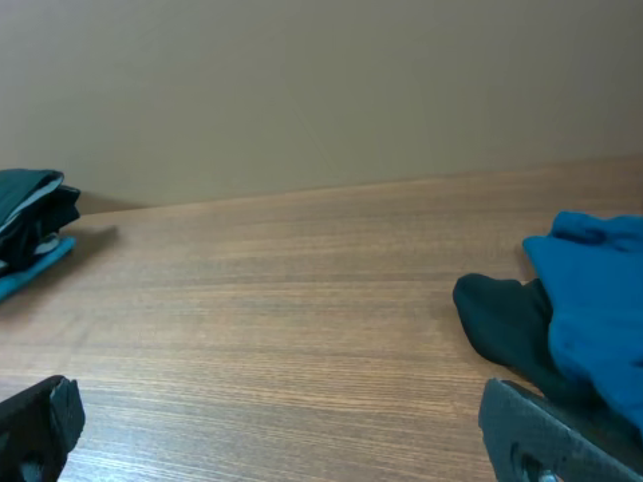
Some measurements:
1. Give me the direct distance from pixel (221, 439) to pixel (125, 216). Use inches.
~20.5 in.
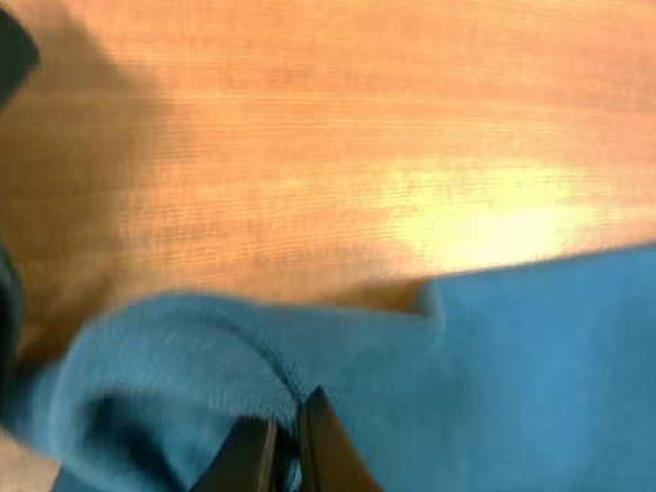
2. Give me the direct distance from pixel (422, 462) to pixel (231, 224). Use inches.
~5.7 in.
